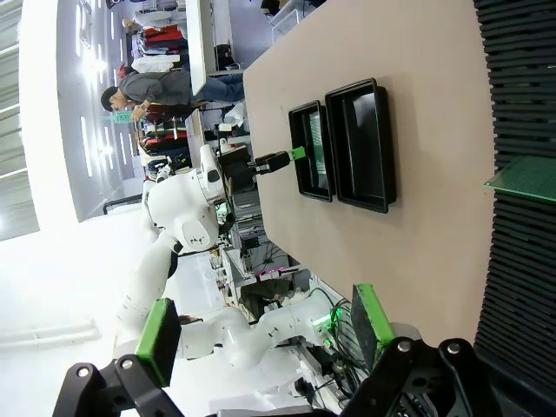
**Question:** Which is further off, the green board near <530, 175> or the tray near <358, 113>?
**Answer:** The tray, it's more distant.

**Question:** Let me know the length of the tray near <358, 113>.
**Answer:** About 19.2 centimetres.

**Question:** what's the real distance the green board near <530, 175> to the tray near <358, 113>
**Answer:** The distance is about 32.4 centimetres.

